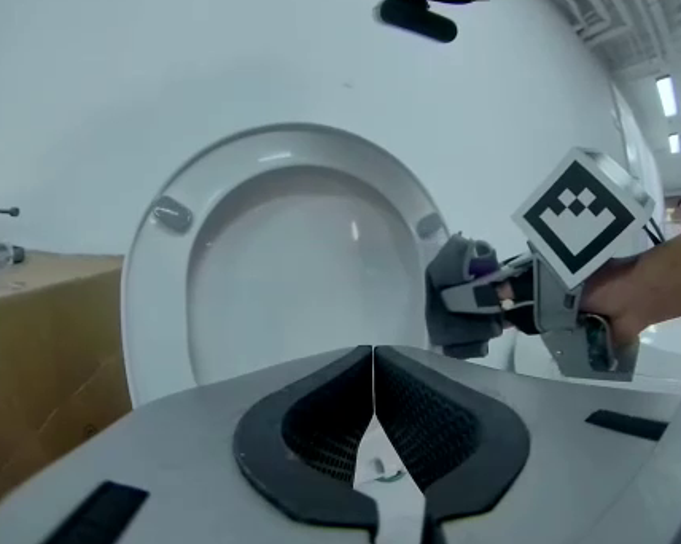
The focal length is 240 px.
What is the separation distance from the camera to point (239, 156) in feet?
0.67

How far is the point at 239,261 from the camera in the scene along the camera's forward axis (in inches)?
8.80

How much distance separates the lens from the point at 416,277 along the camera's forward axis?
0.27m

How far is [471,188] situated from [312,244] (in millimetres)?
532

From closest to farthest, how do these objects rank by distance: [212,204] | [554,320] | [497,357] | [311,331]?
[554,320], [212,204], [311,331], [497,357]

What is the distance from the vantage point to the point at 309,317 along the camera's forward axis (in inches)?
9.77

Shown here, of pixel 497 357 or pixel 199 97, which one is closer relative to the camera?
pixel 199 97

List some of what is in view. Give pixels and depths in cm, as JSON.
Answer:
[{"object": "toilet seat", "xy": [155, 299], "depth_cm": 18.8}]

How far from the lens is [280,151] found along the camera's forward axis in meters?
0.22

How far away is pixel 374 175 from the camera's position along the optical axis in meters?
0.25

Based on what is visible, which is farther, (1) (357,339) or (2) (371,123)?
(2) (371,123)

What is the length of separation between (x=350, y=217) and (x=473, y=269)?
0.443ft

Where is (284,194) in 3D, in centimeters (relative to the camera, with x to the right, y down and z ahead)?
(-5.7, -7.5, 22.8)

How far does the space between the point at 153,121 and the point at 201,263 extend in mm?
355

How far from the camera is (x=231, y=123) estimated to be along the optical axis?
1.224ft

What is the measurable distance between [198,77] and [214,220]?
378mm

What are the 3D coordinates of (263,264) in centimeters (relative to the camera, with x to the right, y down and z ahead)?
(-7.5, -0.6, 23.1)

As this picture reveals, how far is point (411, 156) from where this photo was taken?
49.7 cm
